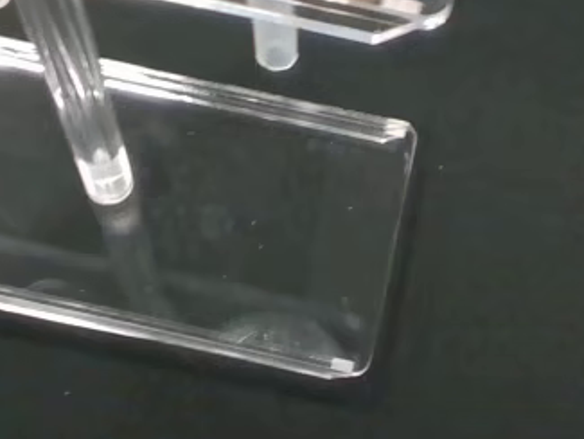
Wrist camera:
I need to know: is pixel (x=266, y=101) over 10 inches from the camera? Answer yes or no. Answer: Yes.
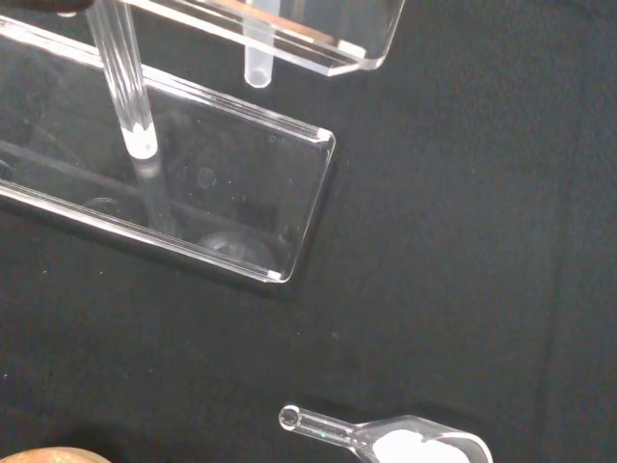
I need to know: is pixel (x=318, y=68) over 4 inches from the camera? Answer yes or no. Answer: Yes.
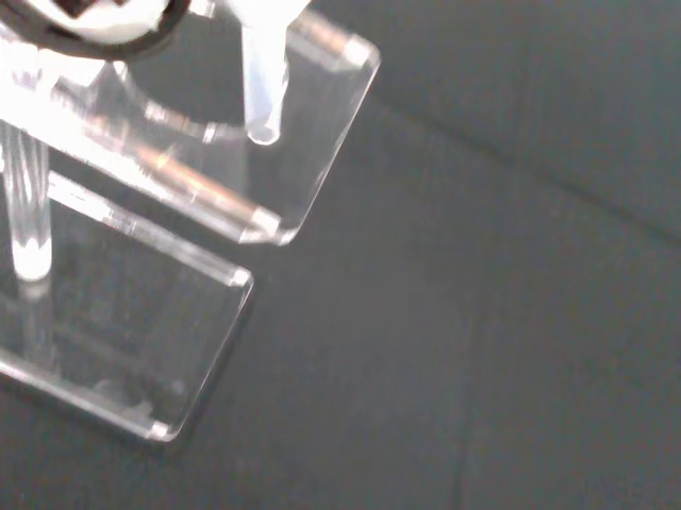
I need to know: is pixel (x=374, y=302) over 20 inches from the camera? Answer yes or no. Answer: No.
